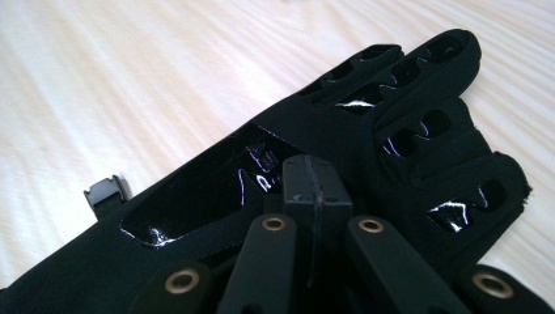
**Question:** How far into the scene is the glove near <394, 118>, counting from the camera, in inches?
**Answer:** ~4.6 inches

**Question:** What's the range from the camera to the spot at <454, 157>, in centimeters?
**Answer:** ~10.4 centimeters

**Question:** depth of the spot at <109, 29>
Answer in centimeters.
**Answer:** ~16.0 centimeters

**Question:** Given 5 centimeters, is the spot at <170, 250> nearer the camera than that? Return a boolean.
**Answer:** false

